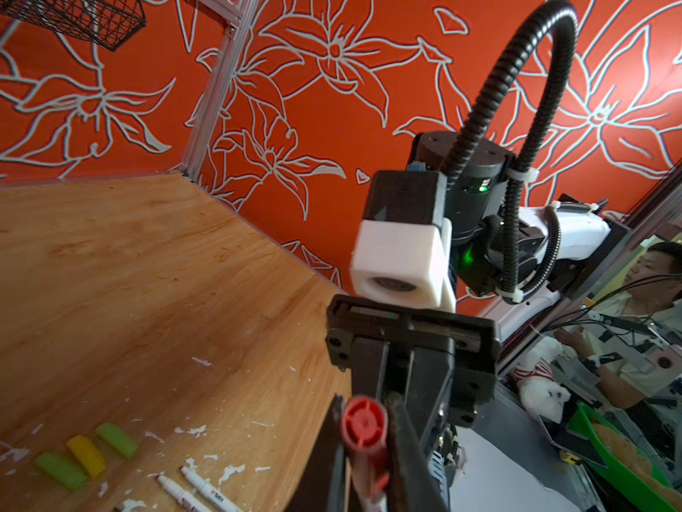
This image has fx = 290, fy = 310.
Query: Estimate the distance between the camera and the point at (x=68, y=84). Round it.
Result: 51 centimetres
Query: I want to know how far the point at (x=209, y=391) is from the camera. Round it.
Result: 40 centimetres
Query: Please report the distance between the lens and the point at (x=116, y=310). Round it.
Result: 43 centimetres
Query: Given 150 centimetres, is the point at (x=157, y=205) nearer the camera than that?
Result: yep
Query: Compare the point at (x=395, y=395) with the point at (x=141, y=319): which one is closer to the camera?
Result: the point at (x=395, y=395)
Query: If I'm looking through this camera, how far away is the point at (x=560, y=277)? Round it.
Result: 38 centimetres
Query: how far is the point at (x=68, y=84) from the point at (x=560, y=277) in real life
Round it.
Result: 83 centimetres
